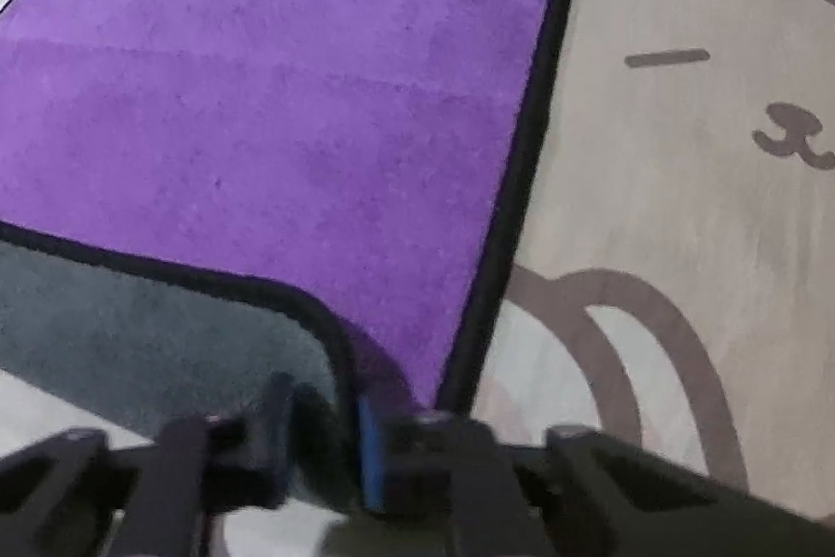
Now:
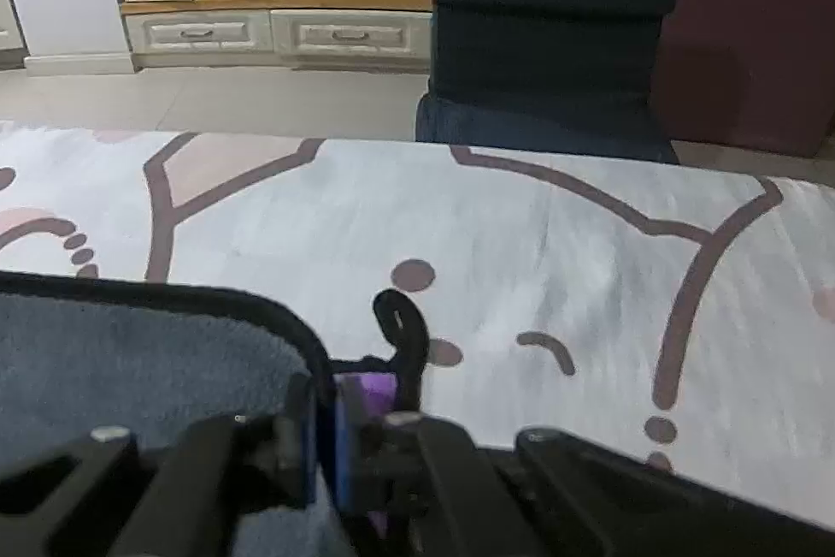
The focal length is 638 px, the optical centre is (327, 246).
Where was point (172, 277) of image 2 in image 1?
out of view
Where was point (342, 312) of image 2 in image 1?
out of view
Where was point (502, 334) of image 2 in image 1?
out of view
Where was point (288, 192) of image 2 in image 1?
out of view
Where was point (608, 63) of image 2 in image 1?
out of view
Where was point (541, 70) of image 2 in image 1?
out of view
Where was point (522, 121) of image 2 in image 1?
out of view
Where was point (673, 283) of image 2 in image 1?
out of view
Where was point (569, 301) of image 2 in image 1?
out of view
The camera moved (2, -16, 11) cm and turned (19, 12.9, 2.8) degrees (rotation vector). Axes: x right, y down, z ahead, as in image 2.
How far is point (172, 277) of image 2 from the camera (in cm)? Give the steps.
In image 1: out of view, so can't triangulate
Depth by eye ≈ 29.5 cm
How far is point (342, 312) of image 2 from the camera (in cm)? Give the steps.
In image 1: out of view, so can't triangulate
Depth by eye ≈ 27.3 cm
